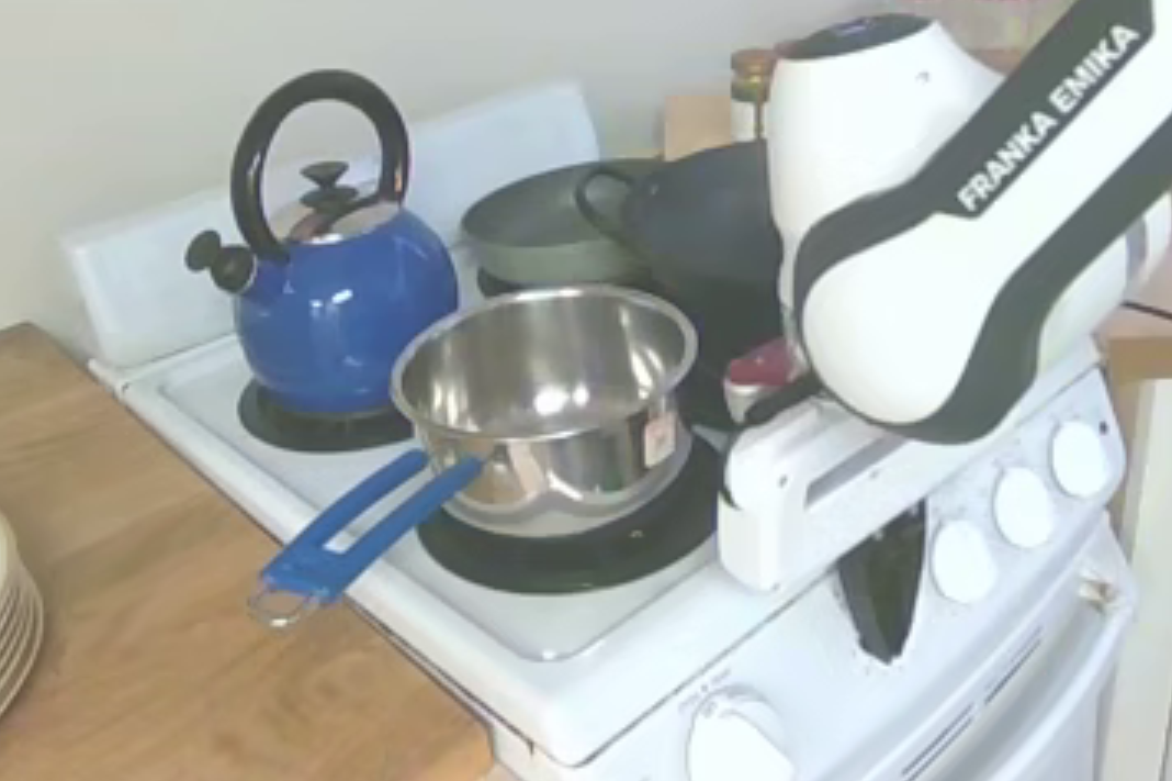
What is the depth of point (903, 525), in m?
0.672
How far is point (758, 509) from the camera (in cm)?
59.1
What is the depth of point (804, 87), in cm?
56.3
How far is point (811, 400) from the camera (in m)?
0.615
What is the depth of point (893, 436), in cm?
64.2
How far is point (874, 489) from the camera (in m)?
0.637
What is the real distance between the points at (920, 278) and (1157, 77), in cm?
10.5
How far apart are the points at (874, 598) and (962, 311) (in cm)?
28.7
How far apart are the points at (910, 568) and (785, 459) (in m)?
0.145
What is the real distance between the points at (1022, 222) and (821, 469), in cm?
22.7
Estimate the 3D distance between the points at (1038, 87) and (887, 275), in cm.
8.6
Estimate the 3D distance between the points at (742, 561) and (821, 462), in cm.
6.0
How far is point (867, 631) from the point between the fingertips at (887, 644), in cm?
1.9
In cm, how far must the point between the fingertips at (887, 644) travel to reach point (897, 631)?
2.0
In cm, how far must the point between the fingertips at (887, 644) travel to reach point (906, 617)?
2.4
